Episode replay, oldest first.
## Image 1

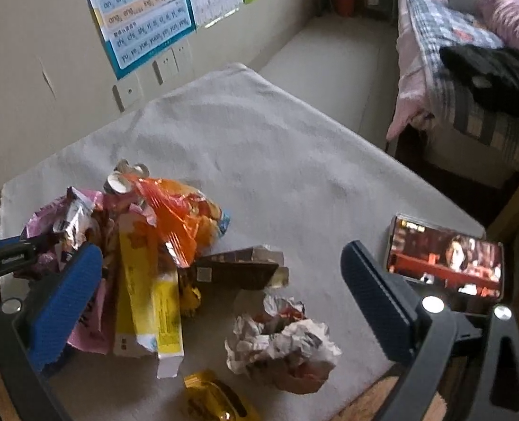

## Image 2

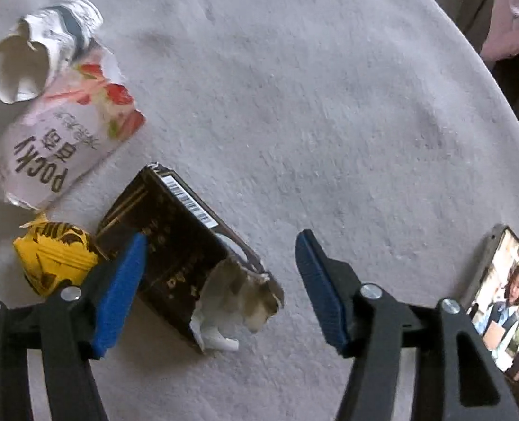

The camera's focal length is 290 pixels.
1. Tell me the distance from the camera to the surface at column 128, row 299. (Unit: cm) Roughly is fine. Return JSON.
{"estimate_cm": 9}
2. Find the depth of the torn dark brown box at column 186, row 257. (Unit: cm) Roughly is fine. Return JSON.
{"estimate_cm": 11}
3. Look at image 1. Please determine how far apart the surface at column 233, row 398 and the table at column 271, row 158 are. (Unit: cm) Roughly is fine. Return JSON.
{"estimate_cm": 29}
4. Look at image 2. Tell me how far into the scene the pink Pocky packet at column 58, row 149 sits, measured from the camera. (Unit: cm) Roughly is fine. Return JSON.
{"estimate_cm": 10}
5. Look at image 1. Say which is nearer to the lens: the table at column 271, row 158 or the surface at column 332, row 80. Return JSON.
{"estimate": "table at column 271, row 158"}
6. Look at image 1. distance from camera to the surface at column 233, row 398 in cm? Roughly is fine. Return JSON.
{"estimate_cm": 19}
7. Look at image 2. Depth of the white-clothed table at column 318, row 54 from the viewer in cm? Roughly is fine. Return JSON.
{"estimate_cm": 15}
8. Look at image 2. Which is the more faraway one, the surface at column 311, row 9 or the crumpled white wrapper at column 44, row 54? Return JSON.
{"estimate": "surface at column 311, row 9"}
